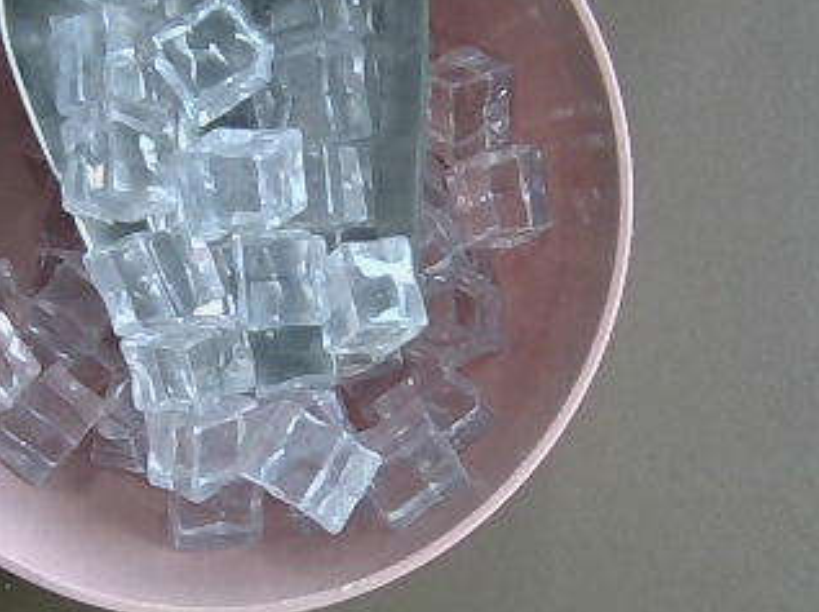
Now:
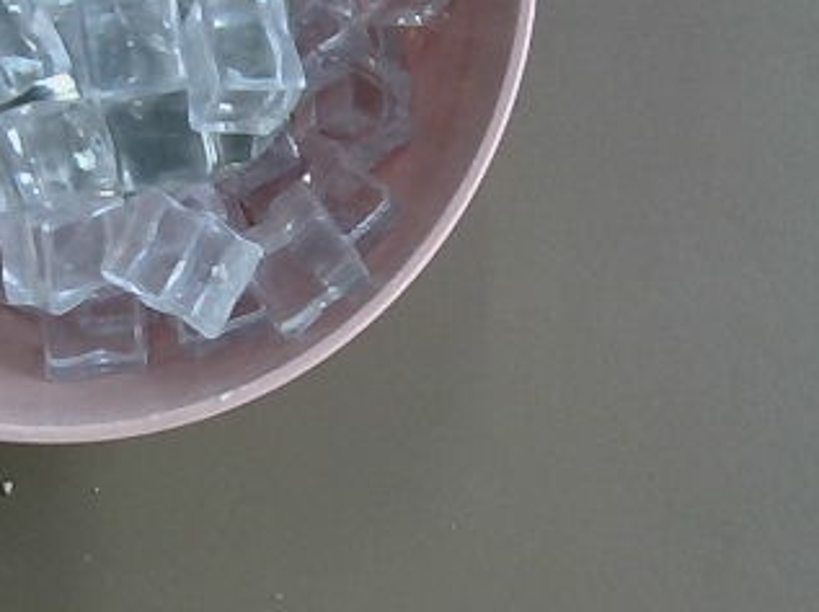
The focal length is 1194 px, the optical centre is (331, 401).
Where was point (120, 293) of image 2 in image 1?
[250, 482]
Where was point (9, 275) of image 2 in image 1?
[153, 461]
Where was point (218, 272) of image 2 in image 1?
[343, 476]
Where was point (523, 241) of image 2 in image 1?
[585, 424]
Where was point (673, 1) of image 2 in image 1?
[726, 219]
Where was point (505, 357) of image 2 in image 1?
[565, 527]
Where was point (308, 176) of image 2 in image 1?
[412, 380]
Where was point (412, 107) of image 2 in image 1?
[502, 318]
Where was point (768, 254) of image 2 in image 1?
[803, 445]
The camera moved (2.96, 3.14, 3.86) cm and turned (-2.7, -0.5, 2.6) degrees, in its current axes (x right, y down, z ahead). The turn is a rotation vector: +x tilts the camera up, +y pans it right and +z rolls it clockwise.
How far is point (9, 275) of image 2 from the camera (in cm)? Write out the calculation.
Match in image 1: (153, 461)
Lens distortion: small
Corrected for the turn = (153, 461) rotated by (2.7, 0.5, -2.6) degrees = (166, 412)
Shift in x = 166 - 9 = 157 px
Pixels from centre = 166 - 331 = -165 px
Depth = (focal length · move right - pixels from centre · move ahead) / shift = (1194 · 2.96 - (-165) · 3.86) / 157 = (3534.24 - (-636.9)) / 157 = 4171.14 / 157 = 26.6 cm
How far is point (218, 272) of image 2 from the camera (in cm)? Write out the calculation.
Match in image 1: (343, 476)
Lens distortion: small
Corrected for the turn = (343, 476) rotated by (2.7, 0.5, -2.6) degrees = (355, 419)
Shift in y = 419 - 272 = 147 px
Pixels from centre = 419 - 401 = 18 px
Depth = (focal length · move down - pixels from centre · move ahead) / shift = (1194 · 3.14 - 18 · 3.86) / 147 = (3749.16 - 69.48) / 147 = 3679.68 / 147 = 25.0 cm
